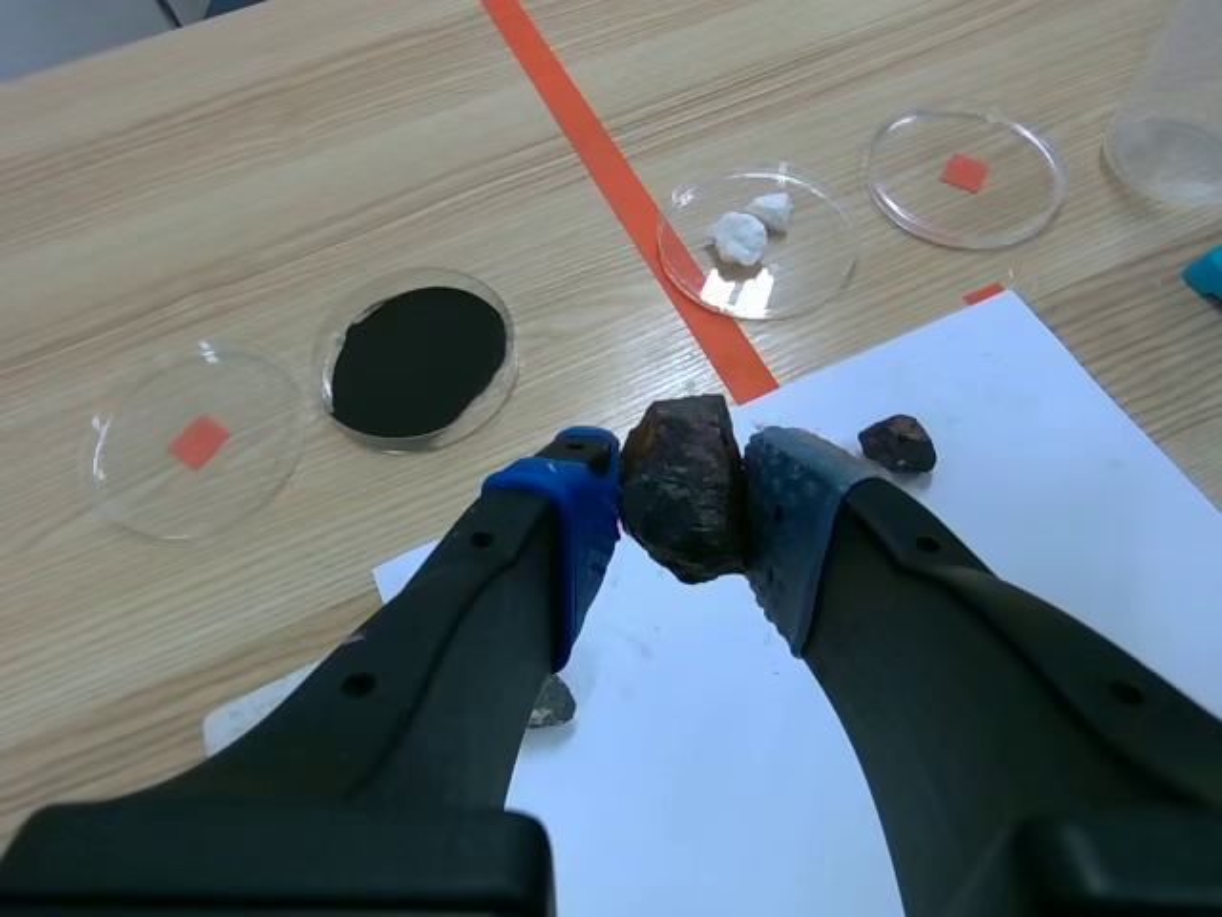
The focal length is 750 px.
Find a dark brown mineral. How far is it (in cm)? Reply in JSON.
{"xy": [686, 488], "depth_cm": 13.1}
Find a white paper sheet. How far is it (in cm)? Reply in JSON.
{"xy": [1047, 501], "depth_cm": 28.6}
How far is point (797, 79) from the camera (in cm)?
40.2
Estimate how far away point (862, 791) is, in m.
0.24
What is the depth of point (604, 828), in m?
0.24
